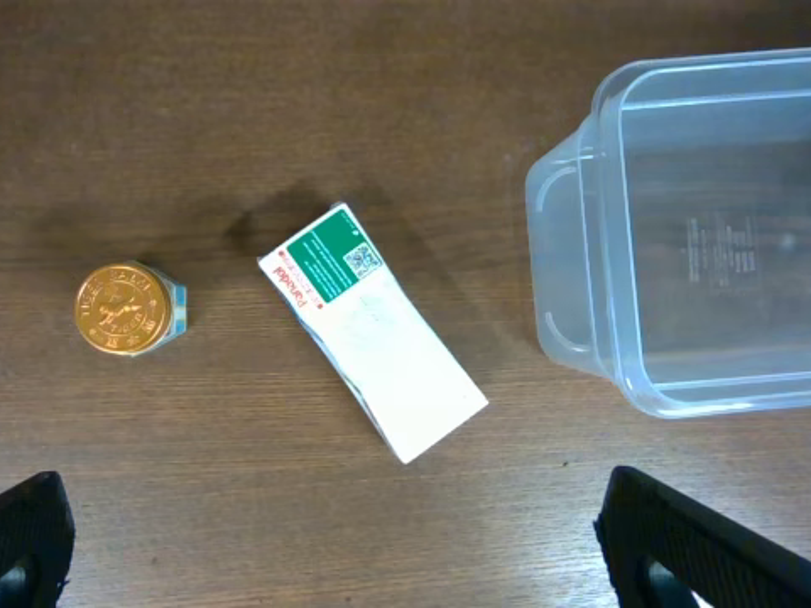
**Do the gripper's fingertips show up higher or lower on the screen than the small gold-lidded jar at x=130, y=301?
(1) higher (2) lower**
(2) lower

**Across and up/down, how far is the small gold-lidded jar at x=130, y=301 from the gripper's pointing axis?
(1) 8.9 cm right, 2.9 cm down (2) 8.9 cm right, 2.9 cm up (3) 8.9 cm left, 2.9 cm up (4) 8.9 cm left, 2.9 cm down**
(4) 8.9 cm left, 2.9 cm down

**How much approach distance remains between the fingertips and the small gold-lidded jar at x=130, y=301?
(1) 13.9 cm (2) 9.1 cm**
(1) 13.9 cm

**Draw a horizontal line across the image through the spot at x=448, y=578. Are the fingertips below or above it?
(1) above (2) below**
(1) above

